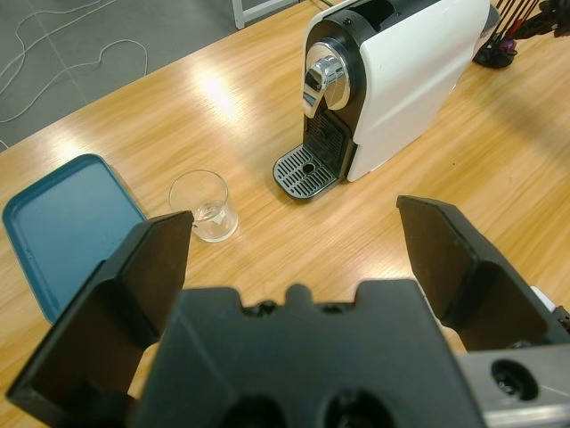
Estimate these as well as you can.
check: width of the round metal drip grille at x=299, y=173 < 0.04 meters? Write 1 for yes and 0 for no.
0

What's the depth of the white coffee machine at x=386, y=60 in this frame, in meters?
Estimated at 0.242 meters.

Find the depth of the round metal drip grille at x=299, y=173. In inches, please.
I'd estimate 15.8 inches.

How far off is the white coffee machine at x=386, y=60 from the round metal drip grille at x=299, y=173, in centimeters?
My estimate is 18.9 centimeters.

